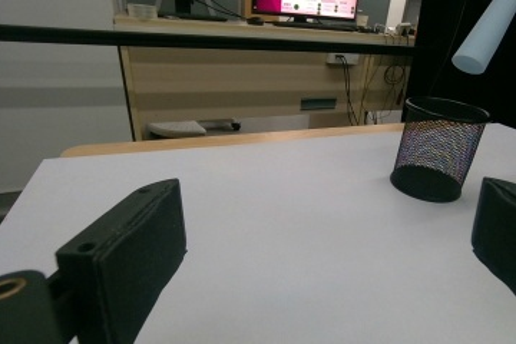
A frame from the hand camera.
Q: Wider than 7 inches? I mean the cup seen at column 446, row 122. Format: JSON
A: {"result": false}
